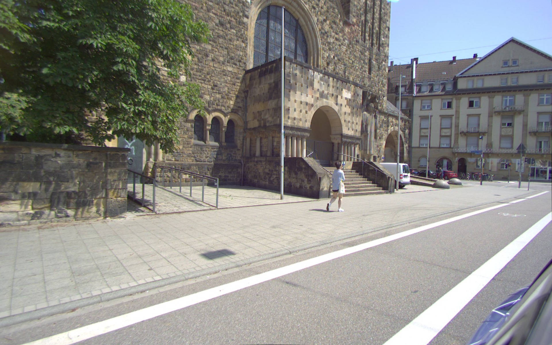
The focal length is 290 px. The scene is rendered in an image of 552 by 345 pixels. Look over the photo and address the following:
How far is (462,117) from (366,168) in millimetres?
46239

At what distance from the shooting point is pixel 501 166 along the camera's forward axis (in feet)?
166

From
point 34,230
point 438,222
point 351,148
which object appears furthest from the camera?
point 351,148

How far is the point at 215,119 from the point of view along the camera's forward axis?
54.8 feet

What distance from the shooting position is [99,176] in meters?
6.92

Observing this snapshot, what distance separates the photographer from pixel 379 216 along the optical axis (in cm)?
887

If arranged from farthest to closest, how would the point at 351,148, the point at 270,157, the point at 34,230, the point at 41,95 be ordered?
the point at 351,148 > the point at 270,157 > the point at 41,95 > the point at 34,230

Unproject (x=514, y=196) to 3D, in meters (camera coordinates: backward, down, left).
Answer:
(-18.31, 1.69, -15.51)

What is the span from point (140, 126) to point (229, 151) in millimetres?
9971

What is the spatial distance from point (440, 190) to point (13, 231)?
869 inches

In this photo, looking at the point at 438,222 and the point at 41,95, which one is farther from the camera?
the point at 438,222

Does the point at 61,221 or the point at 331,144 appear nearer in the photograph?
the point at 61,221

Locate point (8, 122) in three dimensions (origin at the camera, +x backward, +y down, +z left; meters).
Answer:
(-5.56, -0.87, 5.14)

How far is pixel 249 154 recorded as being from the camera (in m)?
17.5

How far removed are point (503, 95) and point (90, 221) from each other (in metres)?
64.3

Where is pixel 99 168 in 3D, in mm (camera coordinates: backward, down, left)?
(-6913, -5, 4178)

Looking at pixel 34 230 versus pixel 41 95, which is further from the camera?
pixel 41 95

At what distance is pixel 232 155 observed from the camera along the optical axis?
56.0 feet

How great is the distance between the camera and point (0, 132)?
555 centimetres

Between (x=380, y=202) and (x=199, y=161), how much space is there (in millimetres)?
9472

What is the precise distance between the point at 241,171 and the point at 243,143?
63.9 inches

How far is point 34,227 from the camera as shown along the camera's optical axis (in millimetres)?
5941

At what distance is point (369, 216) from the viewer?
8.79m
